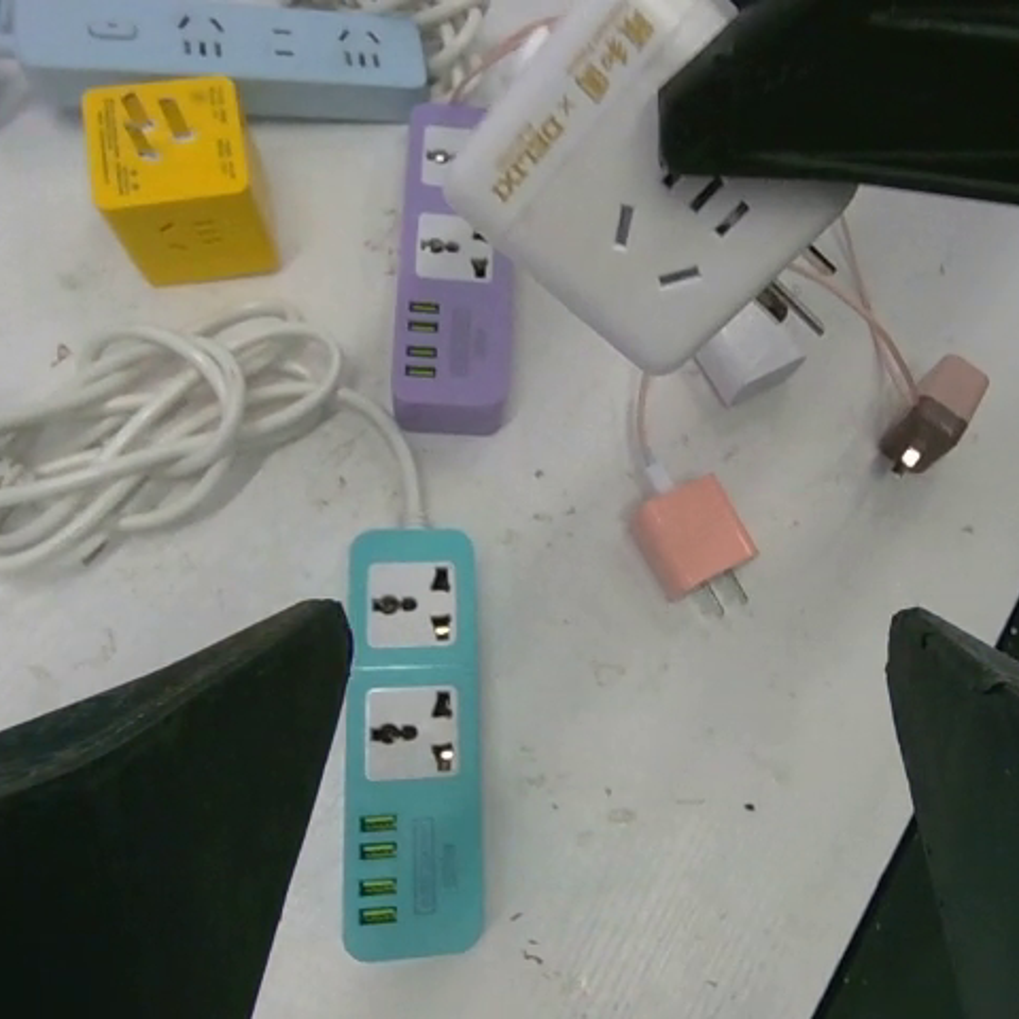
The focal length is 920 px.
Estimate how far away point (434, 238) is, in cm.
41.4
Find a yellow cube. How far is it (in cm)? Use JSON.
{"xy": [173, 158], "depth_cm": 36.8}
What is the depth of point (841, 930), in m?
0.381
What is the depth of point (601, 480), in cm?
42.5
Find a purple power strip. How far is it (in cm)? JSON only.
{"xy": [455, 277], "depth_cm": 41.0}
